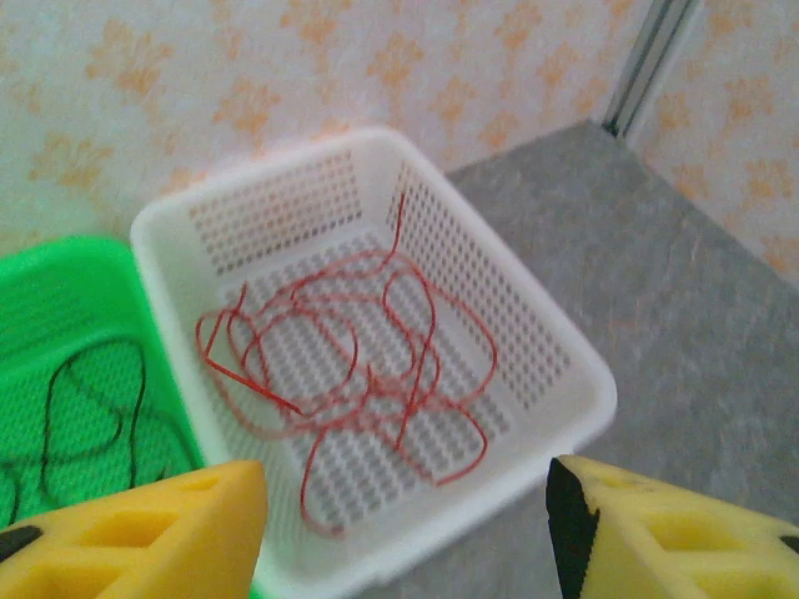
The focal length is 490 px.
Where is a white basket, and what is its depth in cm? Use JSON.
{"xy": [262, 225], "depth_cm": 48.4}
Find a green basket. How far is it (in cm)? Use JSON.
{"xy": [93, 414], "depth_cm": 42.2}
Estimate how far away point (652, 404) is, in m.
0.440
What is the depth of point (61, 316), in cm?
43.8
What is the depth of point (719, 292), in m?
0.508
